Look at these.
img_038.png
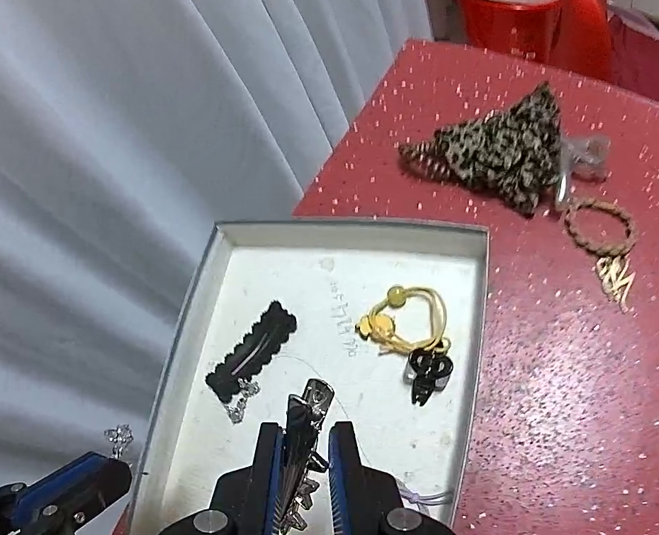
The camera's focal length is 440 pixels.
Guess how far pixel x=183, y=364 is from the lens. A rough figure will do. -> 307 mm.
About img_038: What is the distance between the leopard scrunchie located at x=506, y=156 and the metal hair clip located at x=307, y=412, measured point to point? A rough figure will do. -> 253 mm.
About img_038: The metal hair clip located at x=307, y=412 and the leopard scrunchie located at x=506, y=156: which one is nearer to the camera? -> The metal hair clip.
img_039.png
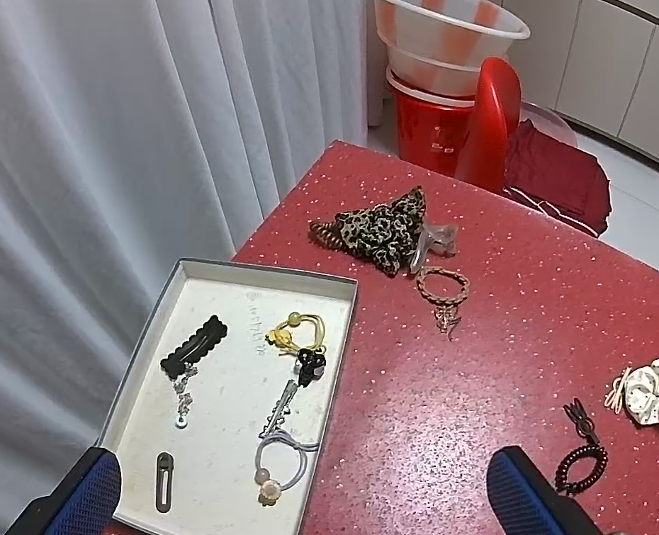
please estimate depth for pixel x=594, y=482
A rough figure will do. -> 326 mm.
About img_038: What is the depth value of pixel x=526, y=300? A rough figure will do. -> 278 mm.
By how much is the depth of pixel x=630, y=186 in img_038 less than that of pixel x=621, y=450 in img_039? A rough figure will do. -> 53 mm.
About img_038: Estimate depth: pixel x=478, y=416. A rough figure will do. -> 251 mm.
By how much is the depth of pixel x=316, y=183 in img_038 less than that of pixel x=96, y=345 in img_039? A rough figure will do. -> 229 mm.
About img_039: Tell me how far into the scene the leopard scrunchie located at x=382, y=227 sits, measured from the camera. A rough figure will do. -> 497 mm.
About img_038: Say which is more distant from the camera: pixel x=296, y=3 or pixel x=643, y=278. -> Pixel x=296, y=3.
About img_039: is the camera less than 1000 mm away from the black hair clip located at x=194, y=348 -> Yes.
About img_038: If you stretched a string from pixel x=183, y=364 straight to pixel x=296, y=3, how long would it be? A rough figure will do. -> 505 mm.
